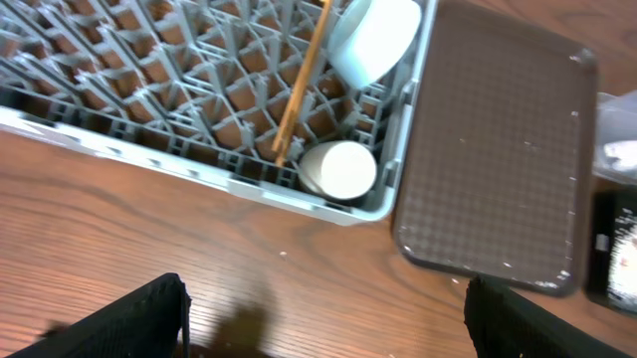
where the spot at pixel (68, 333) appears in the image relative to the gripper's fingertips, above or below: below
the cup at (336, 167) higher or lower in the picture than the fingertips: higher
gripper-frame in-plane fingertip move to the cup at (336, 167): right: 1.6 cm; down: 6.2 cm
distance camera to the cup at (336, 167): 32.9 cm
